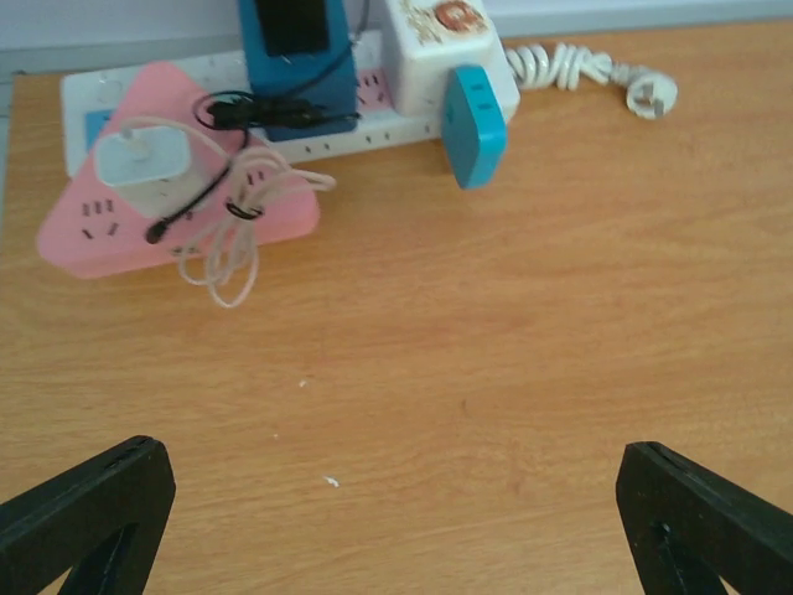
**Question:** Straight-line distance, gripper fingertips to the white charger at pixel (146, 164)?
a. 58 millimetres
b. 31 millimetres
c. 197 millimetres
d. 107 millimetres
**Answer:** c. 197 millimetres

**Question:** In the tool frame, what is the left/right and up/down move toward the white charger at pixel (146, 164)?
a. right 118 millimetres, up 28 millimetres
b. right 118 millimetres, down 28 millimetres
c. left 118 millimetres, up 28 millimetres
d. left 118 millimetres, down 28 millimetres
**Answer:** c. left 118 millimetres, up 28 millimetres

